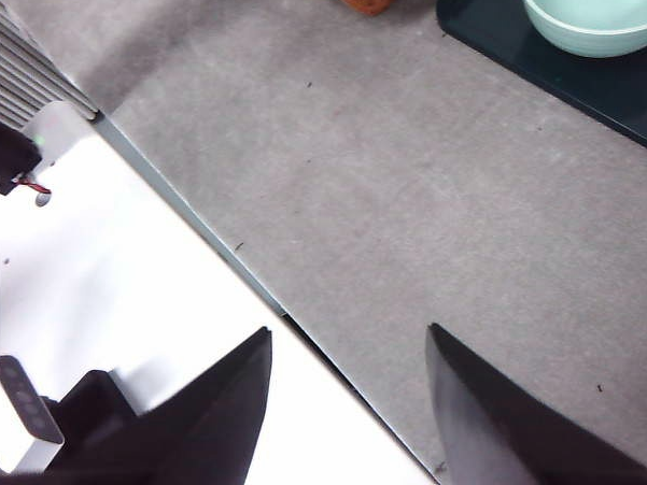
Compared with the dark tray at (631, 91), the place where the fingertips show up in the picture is lower.
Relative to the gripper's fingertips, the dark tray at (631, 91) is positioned 19.9cm to the right, 3.6cm up and 24.8cm forward.
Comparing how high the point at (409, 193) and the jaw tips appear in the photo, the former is higher.
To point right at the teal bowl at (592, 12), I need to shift 18.8cm to the right and 9.0cm up.
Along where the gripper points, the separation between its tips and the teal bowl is 30.2cm.
